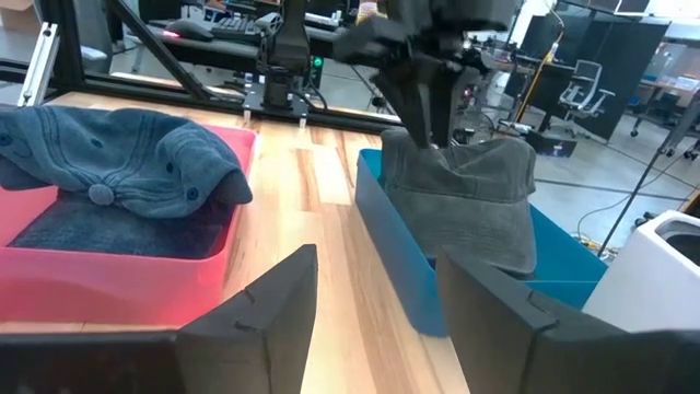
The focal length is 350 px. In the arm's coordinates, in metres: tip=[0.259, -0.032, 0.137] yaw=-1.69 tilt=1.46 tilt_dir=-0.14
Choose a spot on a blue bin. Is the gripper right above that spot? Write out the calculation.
Blue bin: pixel (395, 273)
Spot straight below the gripper: below the picture
Offset right in the picture ≈ 0.062 m
Offset up in the picture ≈ 0.175 m
Picture right, in the arm's axes = (cos(yaw), sin(yaw)) = (cos(-1.69), sin(-1.69)) = (-0.119, -0.993)
Picture up, in the arm's axes = (-sin(yaw), cos(yaw)) = (0.993, -0.119)
Move = offset right × picture right + offset up × picture up = 0.062 × (-0.119, -0.993) + 0.175 × (0.993, -0.119) = (0.166, -0.082) m
New position = tip + move = (0.259, -0.032) + (0.166, -0.082) = (0.425, -0.114) m
Distance to move = √(0.166² + (-0.082)²) = 0.185 m
Lined up (within 0.02 m)? 0.185 ≥ 0.02, so no
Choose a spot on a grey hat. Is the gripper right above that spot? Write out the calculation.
Grey hat: pixel (470, 203)
Spot straight below the gripper: below the picture
Offset right in the picture ≈ 0.125 m
Offset up in the picture ≈ 0.217 m
Picture right, in the arm's axes = (cos(yaw), sin(yaw)) = (cos(-1.69), sin(-1.69)) = (-0.119, -0.993)
Picture up, in the arm's axes = (-sin(yaw), cos(yaw)) = (0.993, -0.119)
Move = offset right × picture right + offset up × picture up = 0.125 × (-0.119, -0.993) + 0.217 × (0.993, -0.119) = (0.201, -0.150) m
New position = tip + move = (0.259, -0.032) + (0.201, -0.150) = (0.460, -0.182) m
Distance to move = √(0.201² + (-0.150)²) = 0.251 m
Lined up (within 0.02 m)? 0.251 ≥ 0.02, so no
